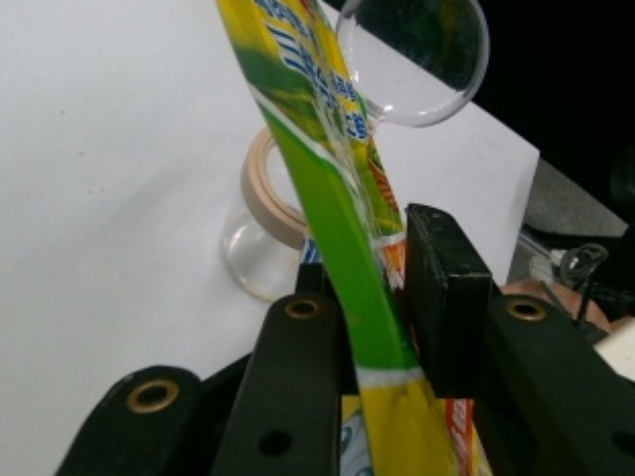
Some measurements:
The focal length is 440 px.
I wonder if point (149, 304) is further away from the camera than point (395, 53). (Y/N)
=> Y
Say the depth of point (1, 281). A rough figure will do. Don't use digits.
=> Twenty-four centimetres
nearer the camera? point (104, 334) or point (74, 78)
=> Point (104, 334)
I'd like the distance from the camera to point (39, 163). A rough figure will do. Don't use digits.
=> Twenty-eight centimetres
